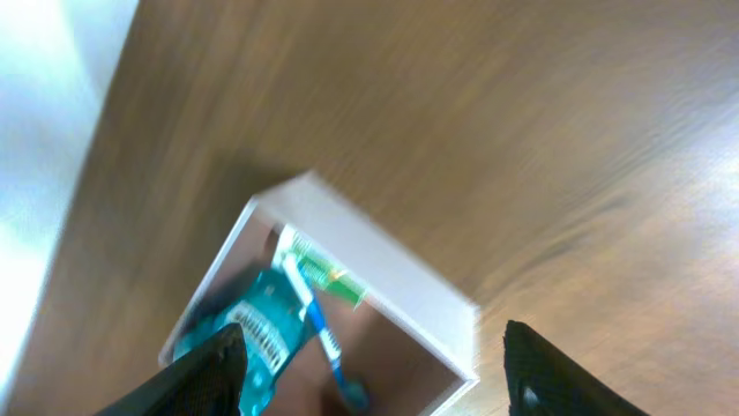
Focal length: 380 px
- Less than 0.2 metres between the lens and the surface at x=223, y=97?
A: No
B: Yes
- A: No
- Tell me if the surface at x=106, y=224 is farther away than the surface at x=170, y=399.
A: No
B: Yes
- B: Yes
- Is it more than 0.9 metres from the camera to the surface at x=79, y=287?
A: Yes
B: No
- B: No
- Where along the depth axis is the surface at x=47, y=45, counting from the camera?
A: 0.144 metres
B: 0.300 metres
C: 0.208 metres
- B: 0.300 metres
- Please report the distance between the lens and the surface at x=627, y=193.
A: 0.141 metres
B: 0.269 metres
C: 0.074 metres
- B: 0.269 metres
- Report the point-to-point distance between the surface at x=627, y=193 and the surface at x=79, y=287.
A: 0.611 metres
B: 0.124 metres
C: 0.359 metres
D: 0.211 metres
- A: 0.611 metres
